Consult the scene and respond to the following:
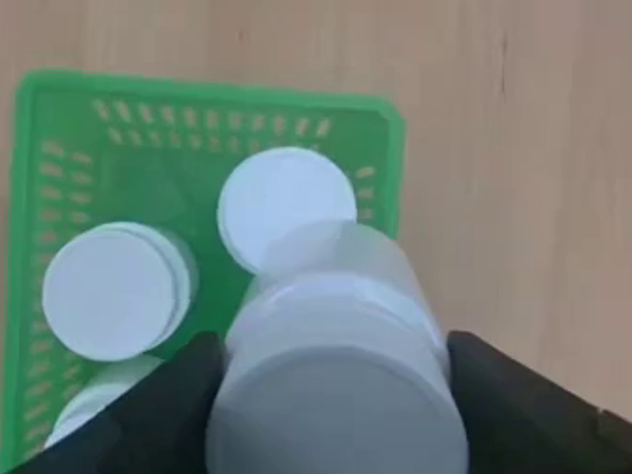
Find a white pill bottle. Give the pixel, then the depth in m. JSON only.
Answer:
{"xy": [324, 345], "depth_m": 0.075}

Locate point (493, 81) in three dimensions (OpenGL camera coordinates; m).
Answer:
(0.068, 0.060, -0.246)

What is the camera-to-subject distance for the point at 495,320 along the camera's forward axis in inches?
9.78

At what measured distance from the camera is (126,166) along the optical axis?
0.741 feet

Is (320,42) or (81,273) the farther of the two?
(320,42)

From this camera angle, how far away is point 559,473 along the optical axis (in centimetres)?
6.7

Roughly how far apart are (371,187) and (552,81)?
10.7 cm

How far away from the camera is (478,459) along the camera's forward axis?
0.085 meters

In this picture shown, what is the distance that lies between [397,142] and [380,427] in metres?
0.120

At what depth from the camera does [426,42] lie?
0.797 feet

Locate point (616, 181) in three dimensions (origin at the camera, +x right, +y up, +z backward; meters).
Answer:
(0.118, 0.021, -0.253)

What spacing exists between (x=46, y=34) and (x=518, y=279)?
0.205 meters

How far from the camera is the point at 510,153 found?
9.75 inches

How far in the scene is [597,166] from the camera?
25.2 centimetres

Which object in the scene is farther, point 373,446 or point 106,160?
point 106,160

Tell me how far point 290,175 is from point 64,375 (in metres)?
0.103

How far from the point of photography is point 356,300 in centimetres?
9.3

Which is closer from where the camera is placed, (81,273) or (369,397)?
(369,397)
